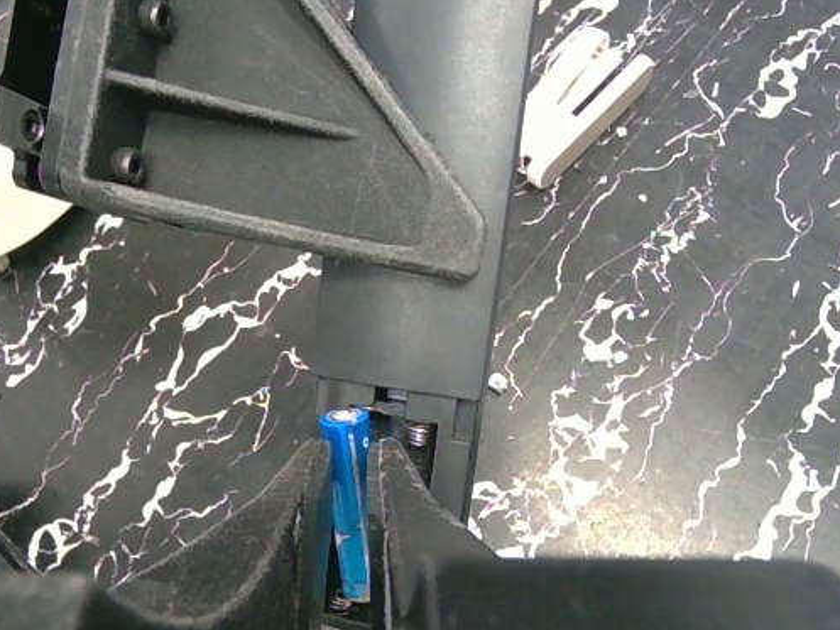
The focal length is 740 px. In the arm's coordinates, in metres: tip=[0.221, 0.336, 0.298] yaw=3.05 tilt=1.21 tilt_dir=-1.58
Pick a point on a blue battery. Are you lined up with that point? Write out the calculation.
Blue battery: at (340, 421)
Going straight down, the gripper lands at: (346, 455)
Offset right in the picture: about 0.001 m
Offset up in the picture: about 0.005 m
Picture right, in the arm's axes = (cos(yaw), sin(yaw)) = (cos(3.05), sin(3.05)) = (-0.996, 0.091)
Picture up, in the arm's axes = (-sin(yaw), cos(yaw)) = (-0.091, -0.996)
Move = offset right * picture right + offset up * picture up = 0.001 * (-0.996, 0.091) + 0.005 * (-0.091, -0.996) = (-0.001, -0.005) m
Goal = tip + move = (0.221, 0.336) + (-0.001, -0.005) = (0.220, 0.331) m
Distance to move = sqrt((-0.001)^2 + (-0.005)^2) = 0.005 m
Lined up (within 0.02 m)? 0.005 < 0.02, so yes
